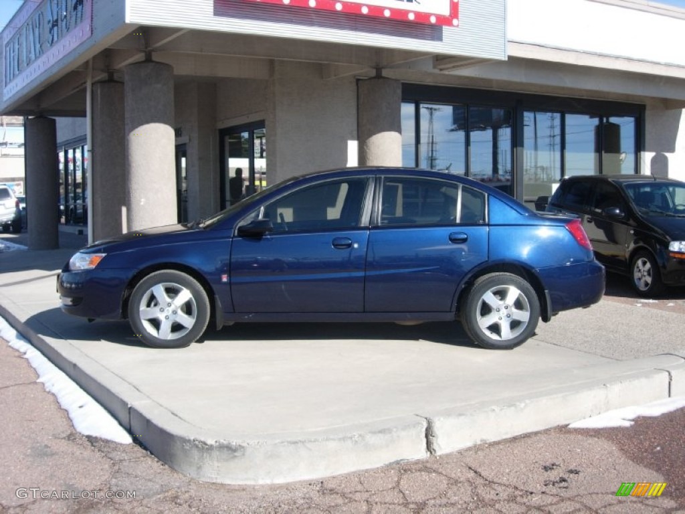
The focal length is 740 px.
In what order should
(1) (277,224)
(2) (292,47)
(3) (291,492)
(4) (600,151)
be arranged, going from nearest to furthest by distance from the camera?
(3) (291,492), (1) (277,224), (2) (292,47), (4) (600,151)

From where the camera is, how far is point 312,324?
791cm

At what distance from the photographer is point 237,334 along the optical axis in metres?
7.39

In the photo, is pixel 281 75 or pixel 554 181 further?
pixel 554 181

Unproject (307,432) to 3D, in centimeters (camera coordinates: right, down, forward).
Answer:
(-21, 105, 439)

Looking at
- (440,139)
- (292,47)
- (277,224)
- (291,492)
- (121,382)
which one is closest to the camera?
(291,492)

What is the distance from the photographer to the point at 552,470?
4395 millimetres

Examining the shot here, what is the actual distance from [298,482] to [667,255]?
729 cm

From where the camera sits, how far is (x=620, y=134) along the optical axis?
17453mm

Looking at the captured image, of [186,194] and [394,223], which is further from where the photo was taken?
[186,194]

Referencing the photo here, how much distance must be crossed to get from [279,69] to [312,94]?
679 mm

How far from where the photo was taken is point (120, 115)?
1272 cm

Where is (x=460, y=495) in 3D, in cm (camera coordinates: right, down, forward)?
(65, 131, 404)

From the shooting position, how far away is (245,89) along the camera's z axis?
13.5 m

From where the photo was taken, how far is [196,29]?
28.6ft

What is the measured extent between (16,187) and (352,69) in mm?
50453

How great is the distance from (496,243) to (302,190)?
6.02 ft

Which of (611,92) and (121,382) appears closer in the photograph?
(121,382)

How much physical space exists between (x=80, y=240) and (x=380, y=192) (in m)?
14.7

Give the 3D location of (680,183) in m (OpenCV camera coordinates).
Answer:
(5.24, -1.13, 11.40)

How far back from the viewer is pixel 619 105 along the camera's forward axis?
56.2ft

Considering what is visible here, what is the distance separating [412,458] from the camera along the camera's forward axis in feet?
14.7

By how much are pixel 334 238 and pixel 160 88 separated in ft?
16.2
